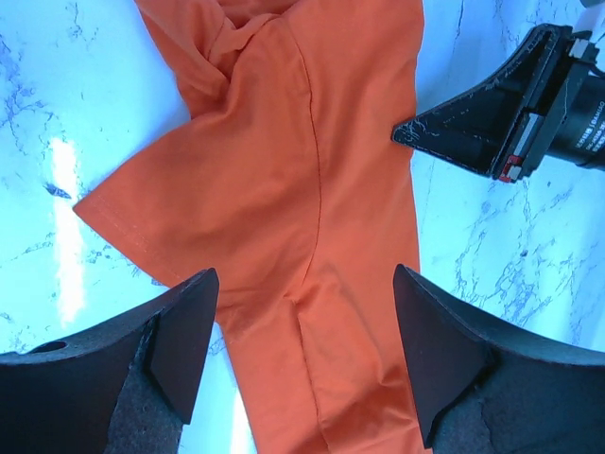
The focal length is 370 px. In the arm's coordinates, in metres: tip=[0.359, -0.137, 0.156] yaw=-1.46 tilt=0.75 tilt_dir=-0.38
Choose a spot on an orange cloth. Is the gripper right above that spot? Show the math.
Orange cloth: pixel (280, 189)
Where the gripper would land: (230, 214)
Offset right in the image ≈ 0.037 m
Offset up in the image ≈ 0.016 m
Image right, in the arm's axes = (cos(yaw), sin(yaw)) = (cos(-1.46), sin(-1.46)) = (0.111, -0.994)
Image up, in the arm's axes = (-sin(yaw), cos(yaw)) = (0.994, 0.111)
Move = offset right × image right + offset up × image up = 0.037 × (0.111, -0.994) + 0.016 × (0.994, 0.111) = (0.020, -0.035) m
New position = tip + move = (0.359, -0.137) + (0.020, -0.035) = (0.379, -0.172) m
Distance to move = √(0.020² + (-0.035)²) = 0.040 m
Lined up (within 0.02 m)? 0.040 ≥ 0.02, so no
